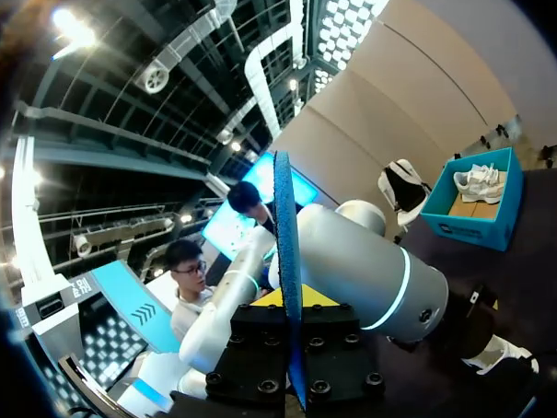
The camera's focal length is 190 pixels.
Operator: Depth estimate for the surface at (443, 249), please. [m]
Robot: roughly 0.518m
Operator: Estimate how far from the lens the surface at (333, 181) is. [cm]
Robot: roughly 194.2cm
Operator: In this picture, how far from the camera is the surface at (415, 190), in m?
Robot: roughly 1.421m
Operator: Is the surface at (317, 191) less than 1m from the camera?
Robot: no
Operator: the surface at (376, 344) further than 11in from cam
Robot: yes
